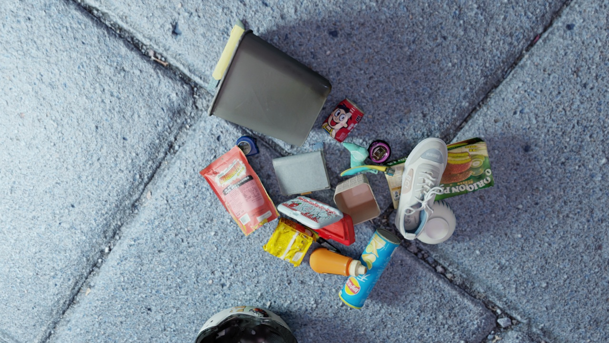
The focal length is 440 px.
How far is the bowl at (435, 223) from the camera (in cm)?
108.6
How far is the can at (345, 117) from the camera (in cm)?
103.8
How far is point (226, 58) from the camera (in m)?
1.037
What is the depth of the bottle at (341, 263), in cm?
111.3
